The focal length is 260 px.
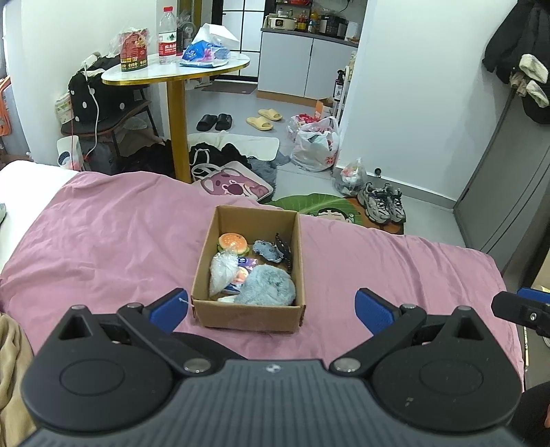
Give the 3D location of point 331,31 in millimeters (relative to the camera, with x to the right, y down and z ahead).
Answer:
(586, -1934, 1903)

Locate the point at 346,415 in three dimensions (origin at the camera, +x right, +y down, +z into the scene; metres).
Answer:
(0.016, 0.040, 0.043)

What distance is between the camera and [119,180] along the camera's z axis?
1.904 feet

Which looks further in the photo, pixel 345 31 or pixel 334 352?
pixel 345 31

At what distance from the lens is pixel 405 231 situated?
1.268 m

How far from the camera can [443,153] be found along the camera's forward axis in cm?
124.0

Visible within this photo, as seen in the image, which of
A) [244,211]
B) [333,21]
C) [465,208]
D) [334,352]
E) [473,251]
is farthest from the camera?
[333,21]

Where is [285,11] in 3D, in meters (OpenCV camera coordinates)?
(0.143, -2.248, 1.923)

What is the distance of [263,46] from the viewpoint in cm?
198.0

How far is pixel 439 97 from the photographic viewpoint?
1023 mm

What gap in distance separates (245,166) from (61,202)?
3.363ft

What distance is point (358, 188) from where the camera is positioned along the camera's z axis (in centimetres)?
135.5

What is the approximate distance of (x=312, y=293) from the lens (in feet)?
1.480

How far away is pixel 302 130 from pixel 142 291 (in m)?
1.307

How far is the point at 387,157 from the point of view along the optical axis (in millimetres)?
1375

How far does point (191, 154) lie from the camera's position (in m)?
1.279

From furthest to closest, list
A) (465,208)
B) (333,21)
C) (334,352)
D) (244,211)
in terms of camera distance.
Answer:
1. (333,21)
2. (465,208)
3. (244,211)
4. (334,352)

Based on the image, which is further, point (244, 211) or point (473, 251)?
point (473, 251)

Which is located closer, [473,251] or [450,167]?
[473,251]

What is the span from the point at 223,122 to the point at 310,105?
1.006 metres

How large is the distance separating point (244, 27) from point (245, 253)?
9.542 ft

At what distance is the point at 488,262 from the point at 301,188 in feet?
3.410

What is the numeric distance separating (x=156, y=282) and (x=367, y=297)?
40.9 centimetres
